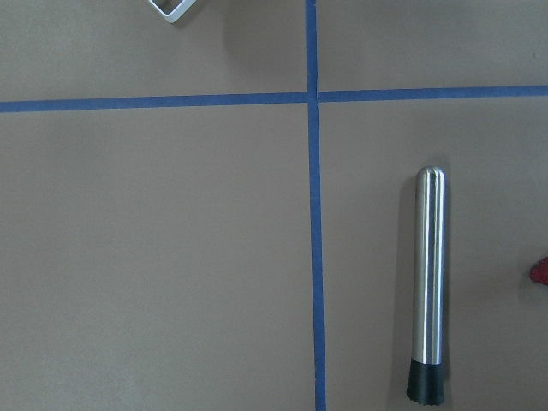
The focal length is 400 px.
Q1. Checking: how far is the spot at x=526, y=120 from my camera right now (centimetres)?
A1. 36.5 centimetres.

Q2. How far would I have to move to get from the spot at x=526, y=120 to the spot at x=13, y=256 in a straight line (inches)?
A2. 19.4 inches.

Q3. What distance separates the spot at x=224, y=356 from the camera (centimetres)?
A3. 37.3 centimetres.

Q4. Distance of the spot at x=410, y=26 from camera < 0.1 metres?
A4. No.

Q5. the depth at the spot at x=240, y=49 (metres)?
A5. 0.366 metres.

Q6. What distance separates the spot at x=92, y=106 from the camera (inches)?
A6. 14.5 inches.

